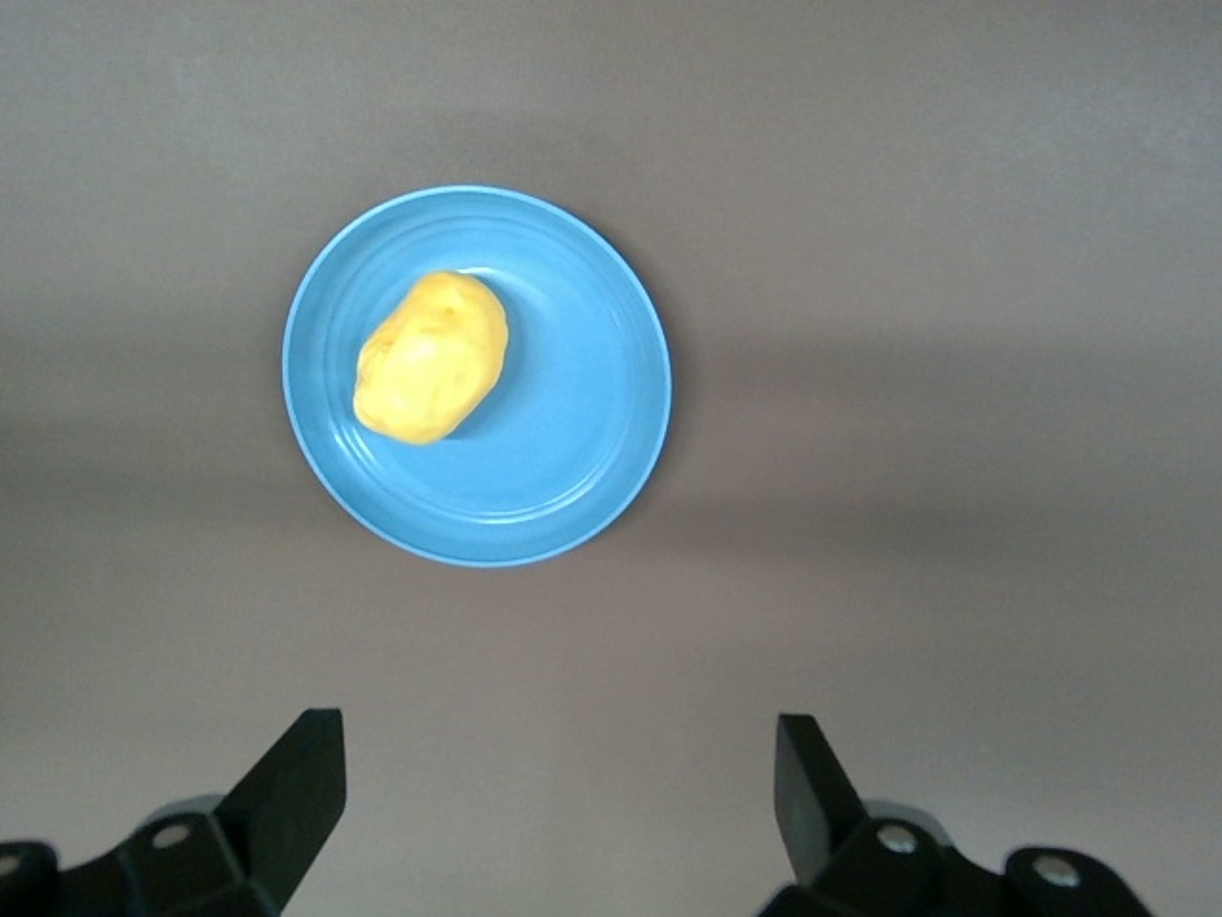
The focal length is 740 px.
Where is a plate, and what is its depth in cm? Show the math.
Pixel: (558, 449)
Opposite edges: (283, 376), (671, 376)
Size in pixels = 671 - 283 = 388 px
True size ≈ 20.0 cm
Distance from the camera = focal length * true size / size in pixels = 740 * 20.0 / 388 = 38.1 cm
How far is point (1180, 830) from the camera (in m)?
0.485
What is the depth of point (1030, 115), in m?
0.354
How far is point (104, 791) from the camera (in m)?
0.492
